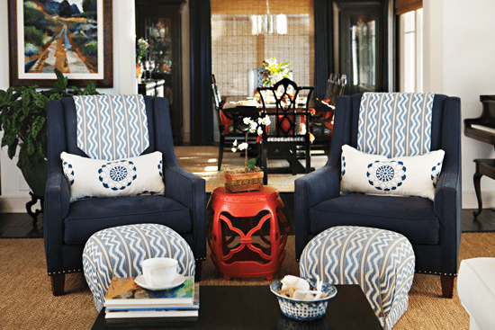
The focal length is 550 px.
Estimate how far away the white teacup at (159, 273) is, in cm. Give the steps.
Opposite edges: (141, 264), (177, 264)
True span ≈ 12.1 cm
Span in the image = 177 − 141 = 36 px
Distance = focal length × true span ÷ span in the image = 550 × 12.1 ÷ 36 = 184.9 cm
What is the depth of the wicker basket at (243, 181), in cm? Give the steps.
Opposite edges: (225, 183), (262, 181)
True span ≈ 20.8 cm
Span in the image = √((262 − 225)² + (183 − 181)²) = 37 px
Distance = focal length × true span ÷ span in the image = 550 × 20.8 ÷ 37 = 309.2 cm
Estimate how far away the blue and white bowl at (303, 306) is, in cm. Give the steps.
Opposite edges: (269, 288), (337, 292)
True span ≈ 20.8 cm
Span in the image = √((337 − 269)² + (292 − 288)²) = 68 px
Distance = focal length × true span ÷ span in the image = 550 × 20.8 ÷ 68 = 168.2 cm
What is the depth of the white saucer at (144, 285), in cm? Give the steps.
Opposite edges: (134, 282), (185, 280)
True span ≈ 16.9 cm
Span in the image = √((185 − 134)² + (282 − 280)²) = 51 px
Distance = focal length × true span ÷ span in the image = 550 × 16.9 ÷ 51 = 182.3 cm
